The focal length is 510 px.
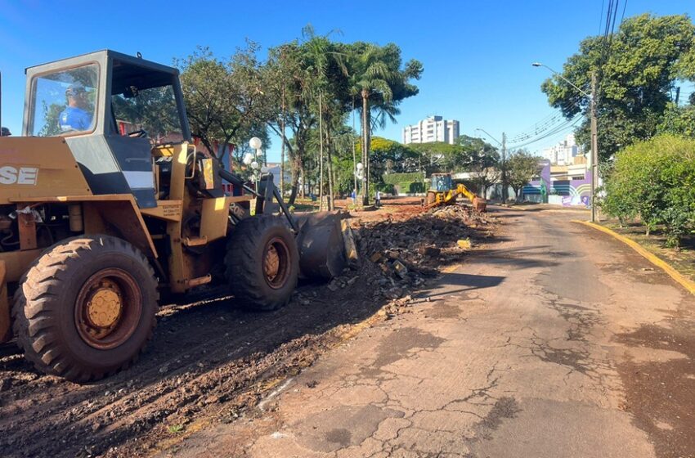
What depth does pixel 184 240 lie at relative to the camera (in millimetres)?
5914

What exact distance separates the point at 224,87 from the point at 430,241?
10175 mm

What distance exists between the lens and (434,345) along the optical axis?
575cm

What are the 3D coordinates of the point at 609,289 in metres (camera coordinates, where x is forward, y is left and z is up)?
(9.12, -4.72, -1.10)

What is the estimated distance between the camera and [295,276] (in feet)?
24.0

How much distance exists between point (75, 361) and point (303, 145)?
34.8 m

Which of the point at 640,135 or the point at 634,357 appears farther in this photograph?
the point at 640,135

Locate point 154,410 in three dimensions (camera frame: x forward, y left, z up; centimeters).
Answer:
(392, 150, -141)

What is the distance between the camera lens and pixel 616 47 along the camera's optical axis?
107 ft

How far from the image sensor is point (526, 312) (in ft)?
24.1

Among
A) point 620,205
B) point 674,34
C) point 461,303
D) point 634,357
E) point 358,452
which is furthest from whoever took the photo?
point 674,34

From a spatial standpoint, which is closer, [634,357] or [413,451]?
[413,451]

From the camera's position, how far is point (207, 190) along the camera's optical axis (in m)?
6.52

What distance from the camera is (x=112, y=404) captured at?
401cm

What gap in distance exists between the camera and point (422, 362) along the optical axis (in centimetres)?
518

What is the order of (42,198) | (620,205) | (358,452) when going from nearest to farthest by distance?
(358,452), (42,198), (620,205)

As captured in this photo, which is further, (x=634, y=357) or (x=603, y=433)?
(x=634, y=357)

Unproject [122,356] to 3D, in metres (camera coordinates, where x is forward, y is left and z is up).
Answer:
(4.50, 2.00, -1.13)

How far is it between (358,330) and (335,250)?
2445 mm

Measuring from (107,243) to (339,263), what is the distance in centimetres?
467

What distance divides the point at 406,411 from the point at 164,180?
3858 millimetres

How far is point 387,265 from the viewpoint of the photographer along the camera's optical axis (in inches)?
371

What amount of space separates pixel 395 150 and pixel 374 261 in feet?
225
